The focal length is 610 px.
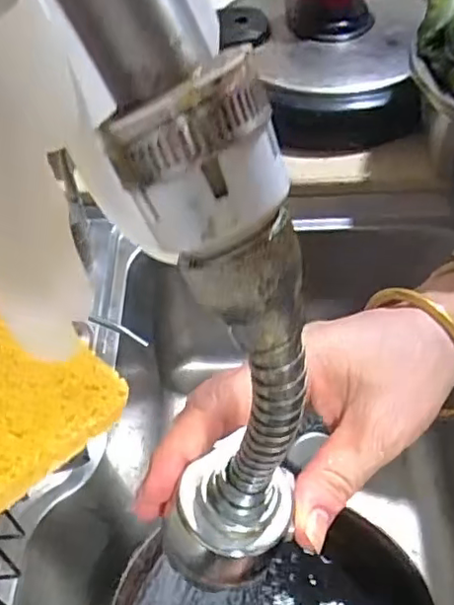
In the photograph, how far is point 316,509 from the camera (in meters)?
0.21

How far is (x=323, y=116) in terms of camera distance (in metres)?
0.62

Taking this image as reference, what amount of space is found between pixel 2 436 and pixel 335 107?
515 mm

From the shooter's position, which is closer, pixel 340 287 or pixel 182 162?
pixel 182 162

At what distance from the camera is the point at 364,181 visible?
0.61 meters

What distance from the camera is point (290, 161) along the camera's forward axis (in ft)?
2.04

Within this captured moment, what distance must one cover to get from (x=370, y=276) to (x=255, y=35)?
0.26 m

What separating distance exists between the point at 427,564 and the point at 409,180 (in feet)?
1.39

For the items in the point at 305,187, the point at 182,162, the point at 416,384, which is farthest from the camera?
the point at 305,187

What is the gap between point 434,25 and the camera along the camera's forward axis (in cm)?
54.3

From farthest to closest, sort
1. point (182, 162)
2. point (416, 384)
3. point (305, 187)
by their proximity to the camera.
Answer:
point (305, 187)
point (416, 384)
point (182, 162)

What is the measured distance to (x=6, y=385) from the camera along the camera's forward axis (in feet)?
0.63

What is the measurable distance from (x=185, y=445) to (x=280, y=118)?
459 millimetres

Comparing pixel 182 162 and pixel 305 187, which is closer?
pixel 182 162

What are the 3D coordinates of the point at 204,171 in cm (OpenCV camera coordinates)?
(-0.4, -2.1, 11.3)

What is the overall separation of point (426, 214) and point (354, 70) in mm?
149

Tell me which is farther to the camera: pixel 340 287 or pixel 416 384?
pixel 340 287

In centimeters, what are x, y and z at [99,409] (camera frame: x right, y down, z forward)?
(-4.3, 3.6, 19.9)

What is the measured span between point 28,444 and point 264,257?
102 mm

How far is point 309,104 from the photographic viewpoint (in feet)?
2.02

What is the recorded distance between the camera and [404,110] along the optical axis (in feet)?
2.02

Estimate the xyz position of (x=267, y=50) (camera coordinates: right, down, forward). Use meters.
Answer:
(0.037, -0.226, 0.640)

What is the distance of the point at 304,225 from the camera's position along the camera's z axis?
614 millimetres
